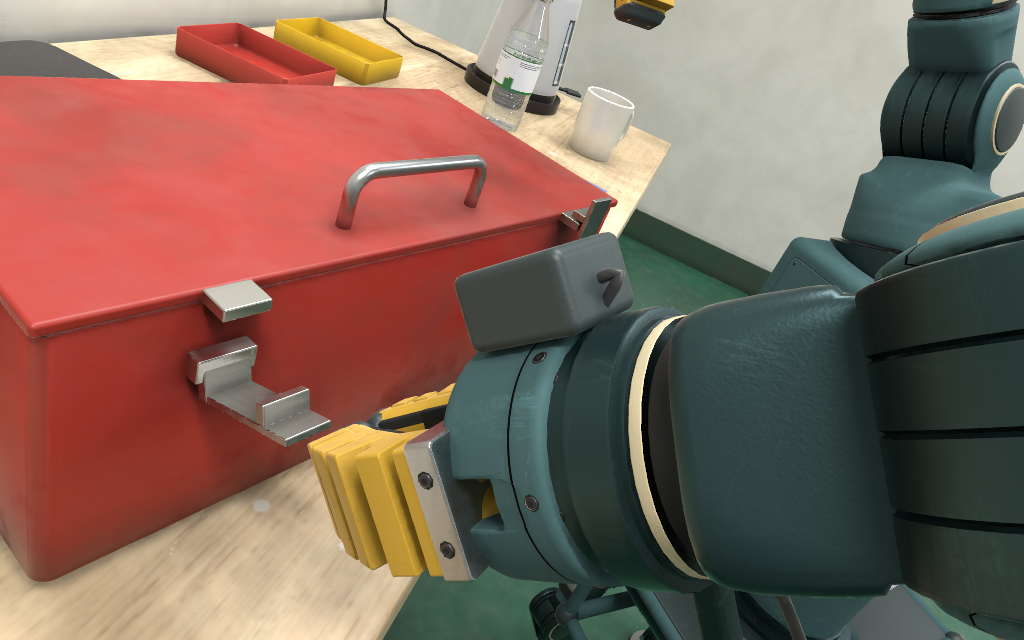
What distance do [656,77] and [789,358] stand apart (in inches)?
120.52

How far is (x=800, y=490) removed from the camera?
133 millimetres

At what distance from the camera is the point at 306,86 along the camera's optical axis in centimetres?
50.0

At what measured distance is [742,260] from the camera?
3.156 m

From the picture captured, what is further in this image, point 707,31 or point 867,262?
point 707,31

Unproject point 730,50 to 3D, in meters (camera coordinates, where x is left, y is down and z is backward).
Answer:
(-0.890, -1.098, -2.830)

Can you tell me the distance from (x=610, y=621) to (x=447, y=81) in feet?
3.648

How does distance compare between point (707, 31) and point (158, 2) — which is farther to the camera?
point (707, 31)

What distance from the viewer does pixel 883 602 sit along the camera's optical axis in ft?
3.359

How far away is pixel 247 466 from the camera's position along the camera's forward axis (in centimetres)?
36.5

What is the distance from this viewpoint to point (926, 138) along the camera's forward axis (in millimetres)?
731

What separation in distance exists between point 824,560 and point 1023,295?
0.059 metres

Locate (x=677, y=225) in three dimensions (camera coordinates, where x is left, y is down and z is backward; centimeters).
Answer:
(-76.1, -43.5, -319.4)

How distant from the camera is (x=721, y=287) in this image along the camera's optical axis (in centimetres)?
317.0

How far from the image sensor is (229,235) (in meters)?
0.308

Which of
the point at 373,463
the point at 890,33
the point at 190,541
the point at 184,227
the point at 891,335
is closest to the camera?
the point at 891,335

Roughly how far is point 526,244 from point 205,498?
242mm

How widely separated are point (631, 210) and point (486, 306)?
840mm

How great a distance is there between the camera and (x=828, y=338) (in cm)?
13.6

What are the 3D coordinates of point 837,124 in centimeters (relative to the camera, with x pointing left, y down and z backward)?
(-132.1, -79.3, -281.8)

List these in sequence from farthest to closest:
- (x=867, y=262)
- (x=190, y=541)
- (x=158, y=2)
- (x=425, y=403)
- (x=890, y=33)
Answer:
(x=890, y=33)
(x=158, y=2)
(x=867, y=262)
(x=190, y=541)
(x=425, y=403)

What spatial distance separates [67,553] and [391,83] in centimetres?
91.2

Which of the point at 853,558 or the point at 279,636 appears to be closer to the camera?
the point at 853,558
